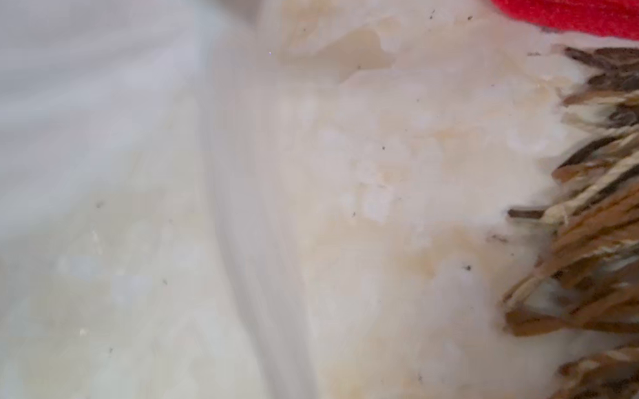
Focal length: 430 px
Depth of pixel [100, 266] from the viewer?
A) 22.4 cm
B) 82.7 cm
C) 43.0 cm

A) 22.4 cm

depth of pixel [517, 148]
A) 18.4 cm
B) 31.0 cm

A) 18.4 cm

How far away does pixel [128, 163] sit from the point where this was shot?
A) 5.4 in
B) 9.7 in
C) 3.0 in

B) 9.7 in

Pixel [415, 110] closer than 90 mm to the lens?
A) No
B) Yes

A) No

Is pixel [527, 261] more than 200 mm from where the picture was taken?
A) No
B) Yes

A) No

